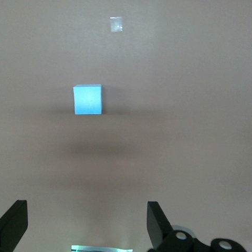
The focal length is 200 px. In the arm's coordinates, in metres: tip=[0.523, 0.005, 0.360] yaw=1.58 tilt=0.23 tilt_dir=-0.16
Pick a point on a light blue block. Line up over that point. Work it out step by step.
Light blue block: at (87, 100)
Where the gripper would land: (101, 113)
Error right in the picture ≈ -0.030 m
Error up in the picture ≈ 0.030 m
Picture right, in the arm's axes = (cos(yaw), sin(yaw)) = (cos(1.58), sin(1.58)) = (-0.009, 1.000)
Picture up, in the arm's axes = (-sin(yaw), cos(yaw)) = (-1.000, -0.009)
Move = error right × picture right + error up × picture up = -0.030 × (-0.009, 1.000) + 0.030 × (-1.000, -0.009) = (-0.030, -0.030) m
Target = tip + move = (0.523, 0.005) + (-0.030, -0.030) = (0.493, -0.025) m
Distance to move = √((-0.030)² + (-0.030)²) = 0.042 m
Lined up before the move (within 0.02 m)? 0.042 ≥ 0.02, so no
